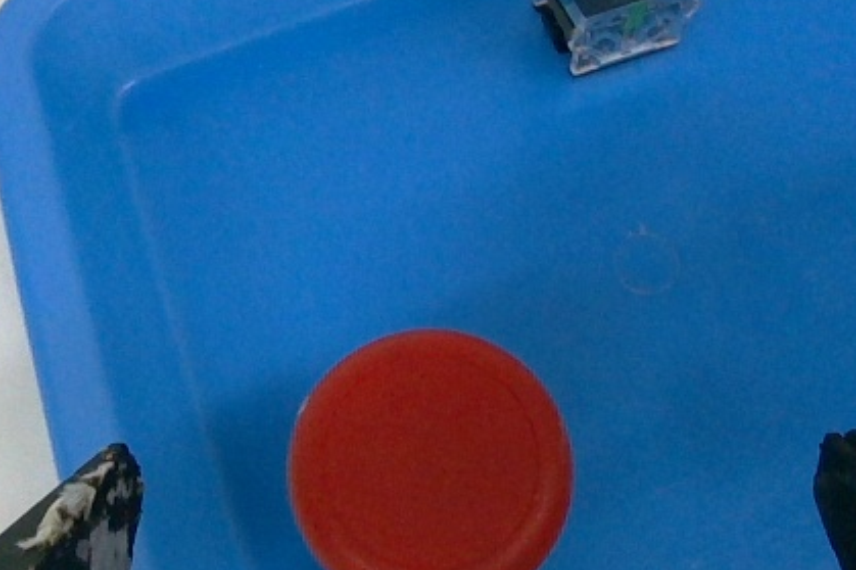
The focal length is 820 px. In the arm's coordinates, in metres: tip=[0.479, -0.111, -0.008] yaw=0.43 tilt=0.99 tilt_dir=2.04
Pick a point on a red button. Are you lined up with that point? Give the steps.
Red button: pixel (432, 472)
Where the gripper would land if it went straight down: (486, 479)
Gap right in the image ≈ -0.008 m
Gap up in the image ≈ 0.000 m
Image right, in the arm's axes = (cos(yaw), sin(yaw)) = (cos(0.43), sin(0.43)) = (0.909, 0.417)
Image up, in the arm's axes = (-sin(yaw), cos(yaw)) = (-0.417, 0.909)
Move = gap right × image right + gap up × image up = -0.008 × (0.909, 0.417) + 0.000 × (-0.417, 0.909) = (-0.007, -0.003) m
Goal = tip + move = (0.479, -0.111) + (-0.007, -0.003) = (0.472, -0.114) m
Distance to move = √((-0.007)² + (-0.003)²) = 0.008 m
Lined up (within 0.02 m)? 0.008 < 0.02, so yes
